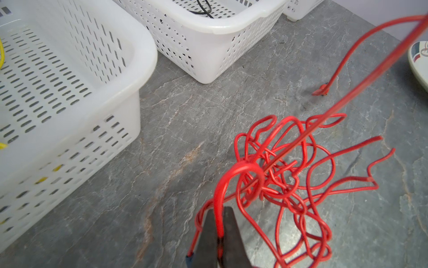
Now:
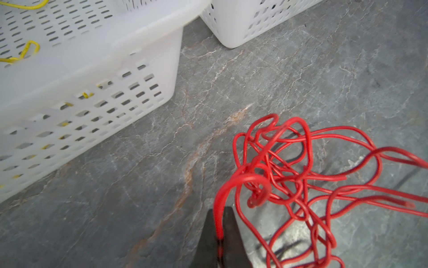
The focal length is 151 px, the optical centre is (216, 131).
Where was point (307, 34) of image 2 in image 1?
[246, 74]
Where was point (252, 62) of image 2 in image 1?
[201, 104]
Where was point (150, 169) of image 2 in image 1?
[108, 224]
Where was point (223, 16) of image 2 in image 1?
moved
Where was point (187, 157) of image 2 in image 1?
[146, 204]
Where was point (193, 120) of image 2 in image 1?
[150, 166]
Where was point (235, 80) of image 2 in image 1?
[188, 122]
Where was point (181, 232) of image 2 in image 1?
out of view
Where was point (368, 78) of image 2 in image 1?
[296, 104]
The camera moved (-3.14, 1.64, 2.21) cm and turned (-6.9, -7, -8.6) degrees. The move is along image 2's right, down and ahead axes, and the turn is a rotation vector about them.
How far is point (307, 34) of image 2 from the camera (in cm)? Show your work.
Match in image 1: (246, 74)
Lens distortion: small, but non-square pixels can throw off triangulation
Depth ≈ 20.1 cm
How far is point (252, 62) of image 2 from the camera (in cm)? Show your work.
Match in image 1: (201, 104)
Lens distortion: small, but non-square pixels can throw off triangulation
Depth ≈ 18.2 cm
